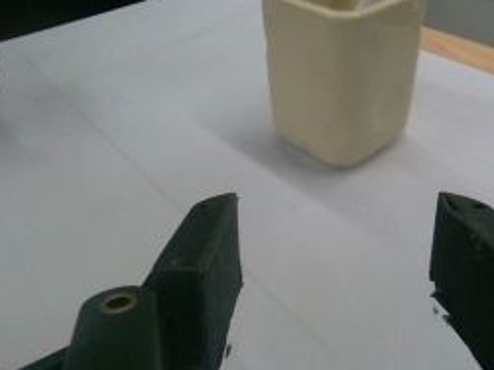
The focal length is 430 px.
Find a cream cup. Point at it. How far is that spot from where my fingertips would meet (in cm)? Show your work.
Where the fingertips would meet: at (332, 227), depth ≈ 11.2 cm
Cream cup: at (341, 61), depth ≈ 23.5 cm
Forward = object depth − fingertip depth = 23.5 − 11.2 = 12.3 cm
Right of the fingertips ≈ 1.5 cm
Down from the fingertips ≈ -8.4 cm
Distance = √(forward² + right² + down²) = √(12.3² + 1.5² + (-8.4)²) = 15.0 cm
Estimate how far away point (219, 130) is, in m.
0.339
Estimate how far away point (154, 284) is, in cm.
7.2
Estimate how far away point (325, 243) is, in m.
0.248
